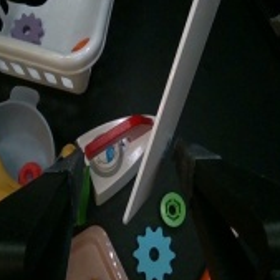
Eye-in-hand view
Estimate the distance from the camera to the spot at pixel (141, 105).
Answer: 0.364 meters
Relative to the camera, is the spot at pixel (82, 17) nearer than the spot at pixel (219, 279)?
Answer: no
Which one is deeper in the image, the spot at pixel (194, 251) or the spot at pixel (37, 211)?
Answer: the spot at pixel (194, 251)
How far into the scene is the spot at pixel (76, 15), counting from the camera?
Answer: 0.372 meters
Need depth of the spot at pixel (120, 65) from the camera.
Answer: 0.381 meters
